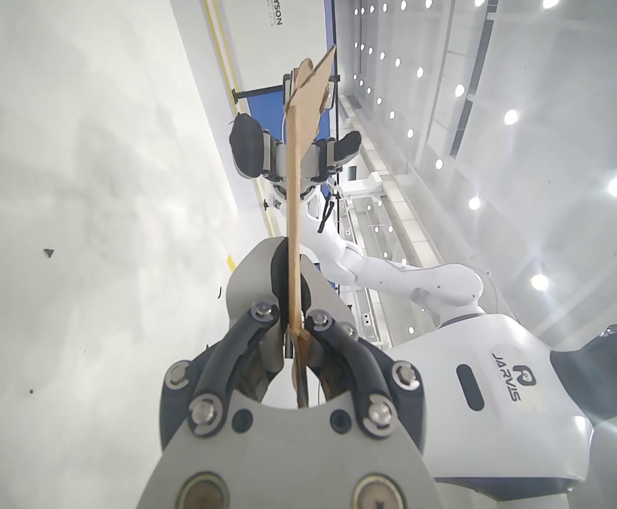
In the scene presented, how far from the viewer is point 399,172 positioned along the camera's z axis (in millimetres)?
6394

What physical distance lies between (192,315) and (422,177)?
21.979 ft

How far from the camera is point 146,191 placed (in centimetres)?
29.6

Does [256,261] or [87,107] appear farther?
[87,107]

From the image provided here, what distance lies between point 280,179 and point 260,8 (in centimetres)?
284.0

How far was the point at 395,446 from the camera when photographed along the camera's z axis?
0.175 ft

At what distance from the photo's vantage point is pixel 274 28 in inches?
82.95

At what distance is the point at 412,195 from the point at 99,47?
682.9 cm

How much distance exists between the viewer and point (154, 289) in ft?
0.970

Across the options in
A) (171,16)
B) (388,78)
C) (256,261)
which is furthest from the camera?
(388,78)

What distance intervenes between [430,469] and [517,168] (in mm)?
4922

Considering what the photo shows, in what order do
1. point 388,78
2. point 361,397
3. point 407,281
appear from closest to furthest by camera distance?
1. point 361,397
2. point 407,281
3. point 388,78

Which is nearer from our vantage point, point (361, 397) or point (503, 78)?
point (361, 397)

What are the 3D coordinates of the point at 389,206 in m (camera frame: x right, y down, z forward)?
(2.681, -1.488, 6.470)

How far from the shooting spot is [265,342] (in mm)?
86

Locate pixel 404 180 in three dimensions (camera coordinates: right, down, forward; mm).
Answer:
(2992, -2139, 6226)

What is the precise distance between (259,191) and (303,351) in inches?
135.76

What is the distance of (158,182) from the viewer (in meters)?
0.320

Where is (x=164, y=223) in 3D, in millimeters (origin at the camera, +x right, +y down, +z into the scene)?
(-187, -51, 327)

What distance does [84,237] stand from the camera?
0.673 feet

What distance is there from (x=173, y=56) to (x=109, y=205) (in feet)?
1.046

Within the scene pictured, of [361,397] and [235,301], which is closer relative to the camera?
[361,397]

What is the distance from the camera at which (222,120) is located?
7.368 ft
